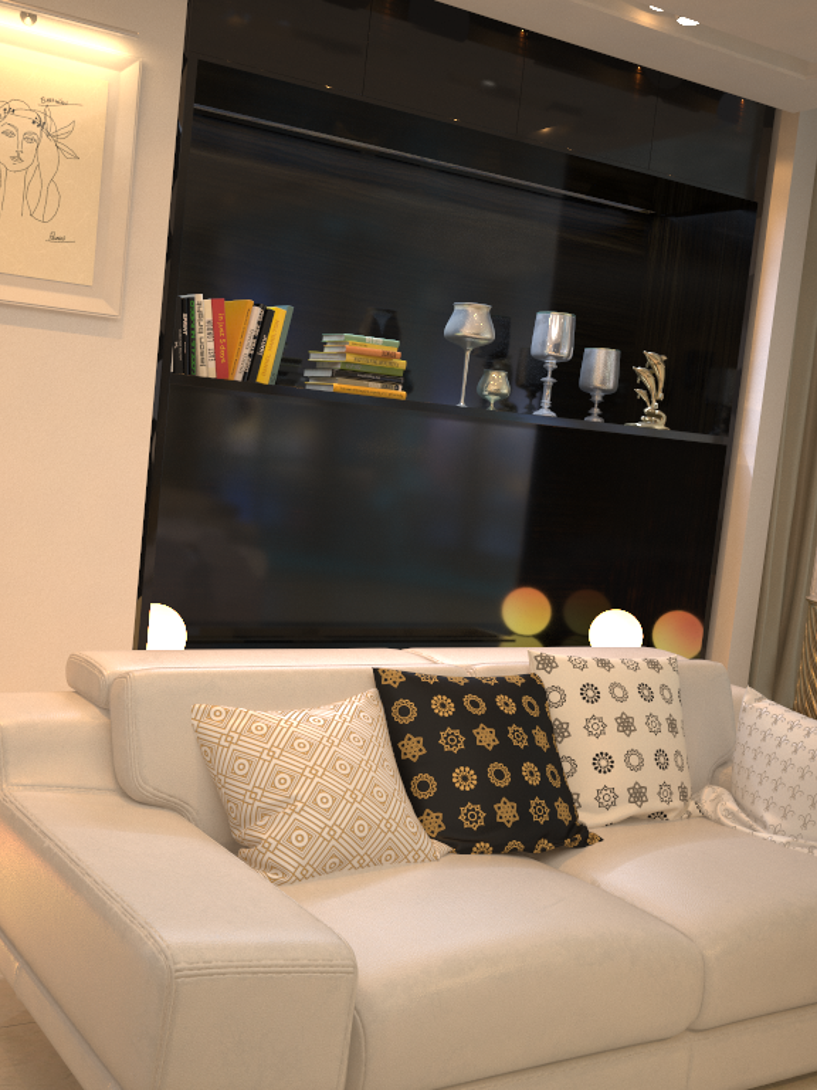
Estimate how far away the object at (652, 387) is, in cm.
489.5
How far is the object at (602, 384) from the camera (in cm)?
508.6
